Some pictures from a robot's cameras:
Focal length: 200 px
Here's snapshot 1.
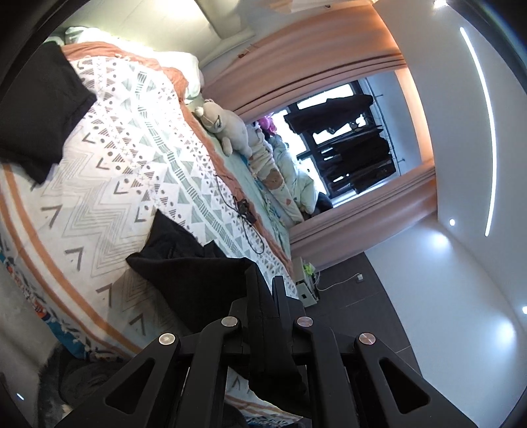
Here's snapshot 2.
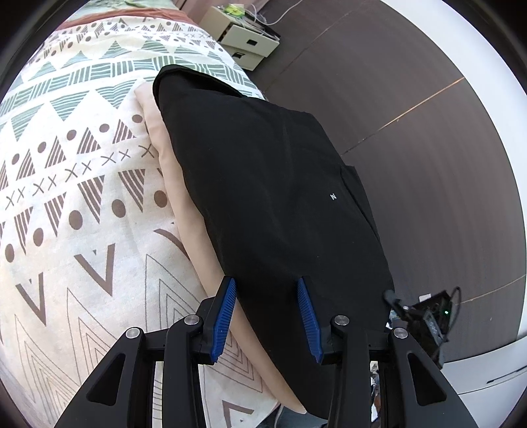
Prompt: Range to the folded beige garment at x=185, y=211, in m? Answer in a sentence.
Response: I'd say 0.142 meters.

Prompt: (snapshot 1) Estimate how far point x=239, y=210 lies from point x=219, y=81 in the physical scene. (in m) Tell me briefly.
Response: approx 1.213 meters

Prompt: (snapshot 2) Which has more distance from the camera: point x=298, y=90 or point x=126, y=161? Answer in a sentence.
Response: Point x=298, y=90 sits farther back.

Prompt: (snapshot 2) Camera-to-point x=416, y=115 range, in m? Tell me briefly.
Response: About 0.660 meters.

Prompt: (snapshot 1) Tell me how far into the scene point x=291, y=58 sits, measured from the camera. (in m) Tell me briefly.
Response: 1.229 meters, roughly.

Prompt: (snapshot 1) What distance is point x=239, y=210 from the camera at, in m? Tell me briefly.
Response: Around 1.054 meters.

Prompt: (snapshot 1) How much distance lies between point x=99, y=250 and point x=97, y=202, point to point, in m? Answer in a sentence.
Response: They're about 0.094 meters apart.

